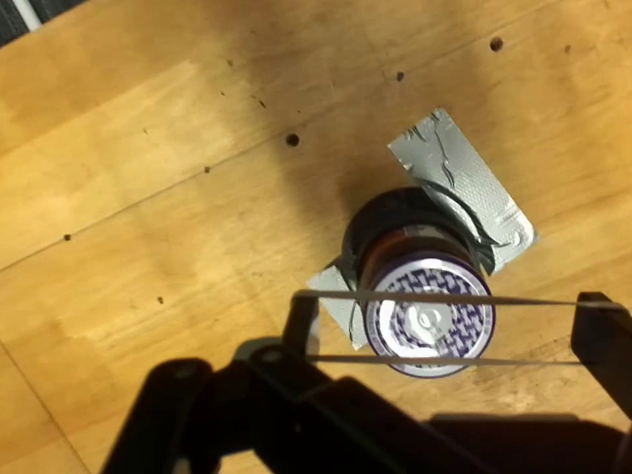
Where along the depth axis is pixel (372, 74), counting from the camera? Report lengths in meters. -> 0.35 meters
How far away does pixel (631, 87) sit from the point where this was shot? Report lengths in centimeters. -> 33 centimeters
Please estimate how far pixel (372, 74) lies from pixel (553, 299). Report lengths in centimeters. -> 22 centimeters
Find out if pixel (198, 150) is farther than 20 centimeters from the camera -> yes
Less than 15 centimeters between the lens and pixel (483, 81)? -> no
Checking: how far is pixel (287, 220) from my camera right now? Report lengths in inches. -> 15 inches
